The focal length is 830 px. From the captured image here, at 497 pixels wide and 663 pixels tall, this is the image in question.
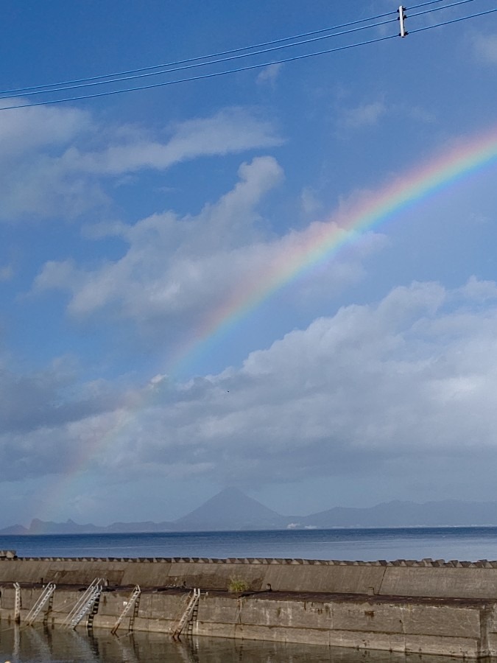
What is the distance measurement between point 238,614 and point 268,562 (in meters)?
5.82

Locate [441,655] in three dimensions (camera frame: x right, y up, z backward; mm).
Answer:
(7449, -12495, -32219)

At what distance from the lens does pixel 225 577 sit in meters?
45.6

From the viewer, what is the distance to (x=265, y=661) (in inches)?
1352

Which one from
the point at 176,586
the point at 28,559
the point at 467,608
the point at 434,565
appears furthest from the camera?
the point at 28,559

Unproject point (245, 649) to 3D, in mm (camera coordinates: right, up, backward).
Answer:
(-131, -14136, -37125)

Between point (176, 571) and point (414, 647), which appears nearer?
point (414, 647)

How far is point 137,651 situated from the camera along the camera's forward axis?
39.0 meters

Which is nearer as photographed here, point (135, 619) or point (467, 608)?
point (467, 608)

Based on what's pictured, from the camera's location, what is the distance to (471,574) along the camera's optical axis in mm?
36156

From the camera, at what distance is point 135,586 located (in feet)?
160

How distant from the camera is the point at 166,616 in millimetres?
42719

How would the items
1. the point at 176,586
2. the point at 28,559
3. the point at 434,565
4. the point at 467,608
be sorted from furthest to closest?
the point at 28,559 → the point at 176,586 → the point at 434,565 → the point at 467,608

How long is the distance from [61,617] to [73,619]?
1.45 metres

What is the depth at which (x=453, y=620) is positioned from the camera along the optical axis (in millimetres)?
32406

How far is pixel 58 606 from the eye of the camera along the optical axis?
160 feet

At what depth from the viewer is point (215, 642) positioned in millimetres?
39281

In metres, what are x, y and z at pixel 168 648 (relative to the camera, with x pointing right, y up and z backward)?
(-3.76, -14.85, -39.09)

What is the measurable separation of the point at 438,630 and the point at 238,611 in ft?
35.1

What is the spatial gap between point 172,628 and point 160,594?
2.38m

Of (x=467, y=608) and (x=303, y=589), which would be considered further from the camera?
(x=303, y=589)

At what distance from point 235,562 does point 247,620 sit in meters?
7.29

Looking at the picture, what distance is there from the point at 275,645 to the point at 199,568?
1118cm
